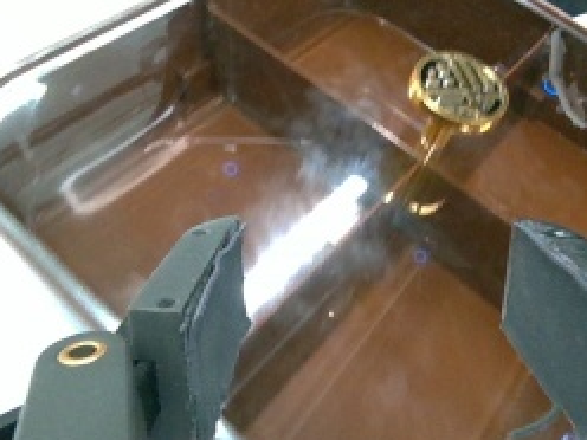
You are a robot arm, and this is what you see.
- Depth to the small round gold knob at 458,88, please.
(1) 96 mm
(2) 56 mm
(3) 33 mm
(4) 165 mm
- 4
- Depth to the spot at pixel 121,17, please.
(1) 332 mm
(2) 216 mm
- 2
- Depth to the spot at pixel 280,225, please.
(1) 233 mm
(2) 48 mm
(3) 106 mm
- 1
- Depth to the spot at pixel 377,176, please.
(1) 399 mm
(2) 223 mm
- 2
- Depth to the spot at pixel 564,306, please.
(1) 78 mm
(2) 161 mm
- 1
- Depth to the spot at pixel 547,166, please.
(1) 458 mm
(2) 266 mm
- 2
